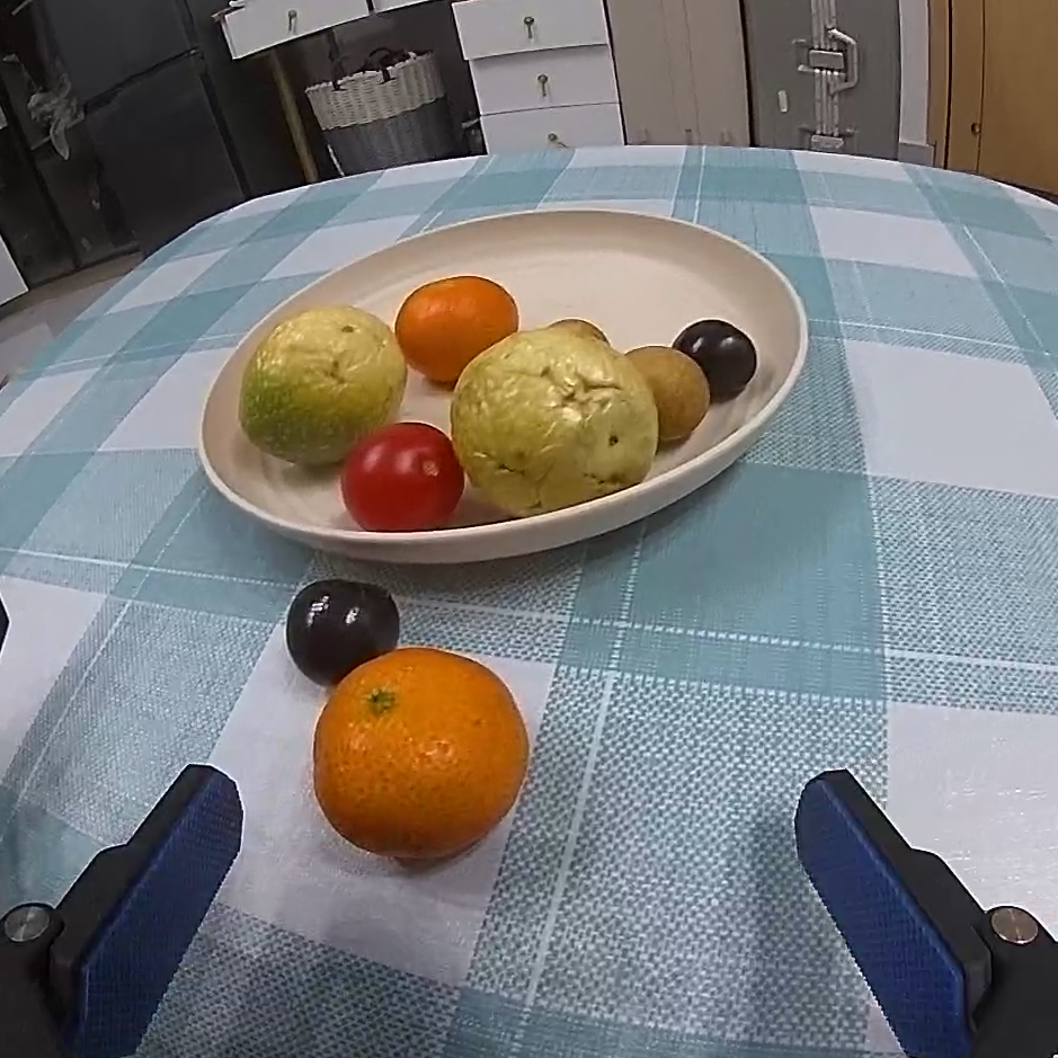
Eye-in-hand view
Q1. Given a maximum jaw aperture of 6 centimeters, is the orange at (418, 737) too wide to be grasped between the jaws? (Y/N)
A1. N

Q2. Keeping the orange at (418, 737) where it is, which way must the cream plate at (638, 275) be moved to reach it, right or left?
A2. left

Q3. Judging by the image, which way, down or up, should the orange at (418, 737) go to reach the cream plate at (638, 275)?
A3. up

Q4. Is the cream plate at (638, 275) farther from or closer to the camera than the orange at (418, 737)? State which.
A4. farther

